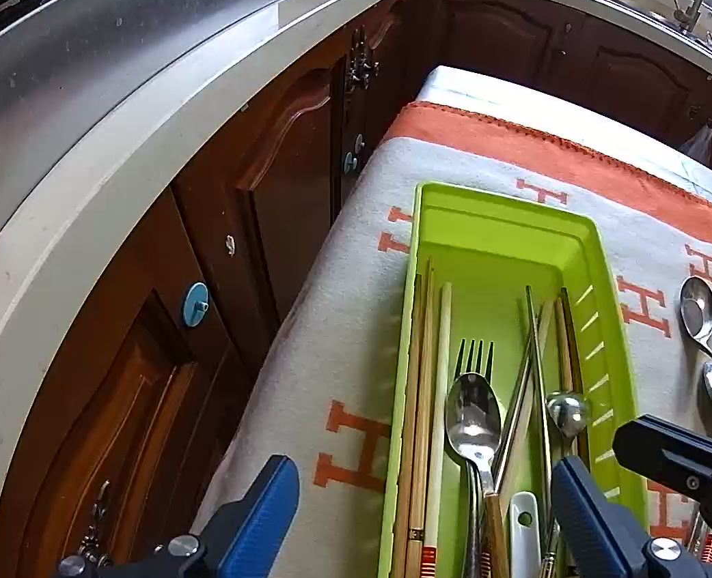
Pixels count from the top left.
The scene depth at the spot at pixel (544, 57) is 0.784 m.
The scene depth at the spot at pixel (380, 407) is 0.208 m.
The scene depth at the spot at pixel (390, 98) is 0.797 m.
The scene depth at the spot at pixel (182, 348) is 0.326 m.
The scene depth at the spot at pixel (209, 467) is 0.397 m.
